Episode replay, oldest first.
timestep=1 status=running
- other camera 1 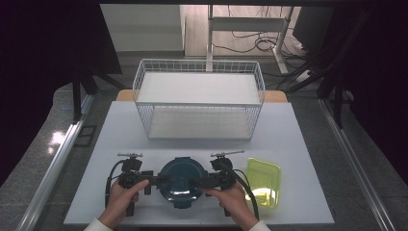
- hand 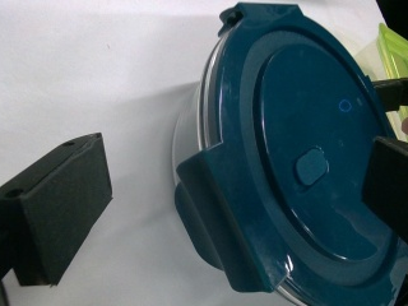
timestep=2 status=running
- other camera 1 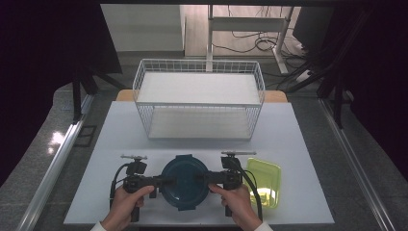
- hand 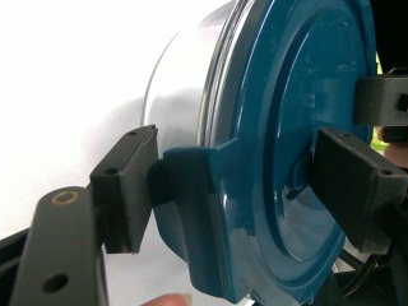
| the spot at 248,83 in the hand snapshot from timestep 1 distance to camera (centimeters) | 10.8 |
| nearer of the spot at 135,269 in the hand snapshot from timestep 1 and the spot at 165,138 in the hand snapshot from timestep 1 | spot at 135,269 in the hand snapshot from timestep 1 |
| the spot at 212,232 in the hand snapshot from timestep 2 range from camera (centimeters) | 8.3 |
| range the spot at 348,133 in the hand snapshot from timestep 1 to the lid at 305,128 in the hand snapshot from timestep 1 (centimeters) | 3.5 |
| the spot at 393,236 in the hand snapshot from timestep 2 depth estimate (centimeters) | 7.0 |
